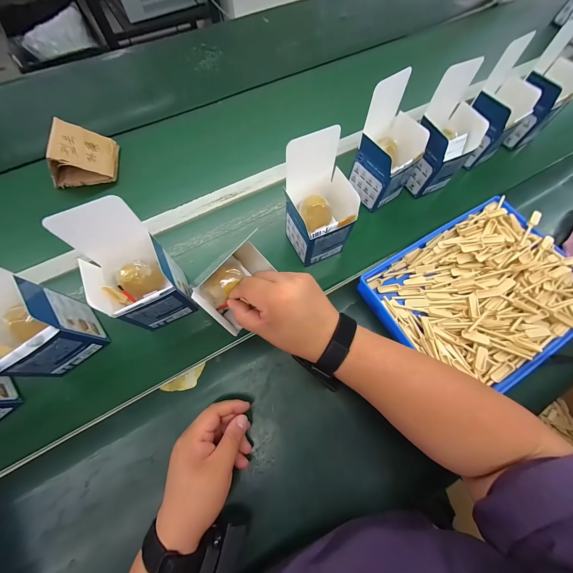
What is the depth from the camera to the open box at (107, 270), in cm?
31.7
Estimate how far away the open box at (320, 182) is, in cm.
37.2
